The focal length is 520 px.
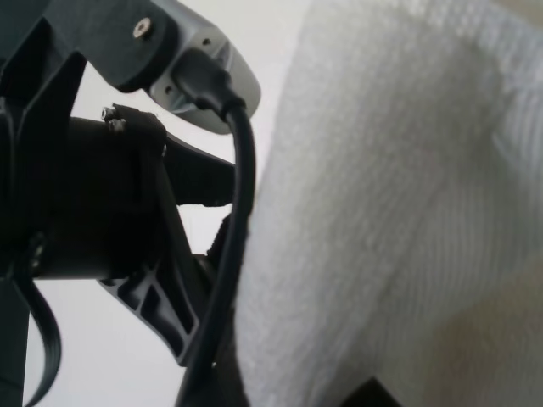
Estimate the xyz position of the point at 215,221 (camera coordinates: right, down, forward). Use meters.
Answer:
(-0.037, 0.011, 0.332)

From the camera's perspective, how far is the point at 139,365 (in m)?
0.396

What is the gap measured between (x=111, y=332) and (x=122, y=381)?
0.040 meters

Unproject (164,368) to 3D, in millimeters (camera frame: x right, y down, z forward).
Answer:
(-77, 116, 370)

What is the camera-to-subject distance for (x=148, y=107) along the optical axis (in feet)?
1.301

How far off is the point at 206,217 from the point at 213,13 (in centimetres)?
13.2

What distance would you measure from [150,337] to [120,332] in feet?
0.153

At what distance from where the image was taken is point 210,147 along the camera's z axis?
13.57 inches

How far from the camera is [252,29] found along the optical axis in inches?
12.17

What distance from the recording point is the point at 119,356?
16.59 inches

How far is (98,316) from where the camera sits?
45.1cm

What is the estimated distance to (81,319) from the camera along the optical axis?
479 mm

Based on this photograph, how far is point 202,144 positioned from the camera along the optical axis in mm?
352

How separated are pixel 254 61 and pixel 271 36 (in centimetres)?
1.8

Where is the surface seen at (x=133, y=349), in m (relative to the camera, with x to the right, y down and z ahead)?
(-0.108, 0.112, 0.403)

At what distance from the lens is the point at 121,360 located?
41.8cm
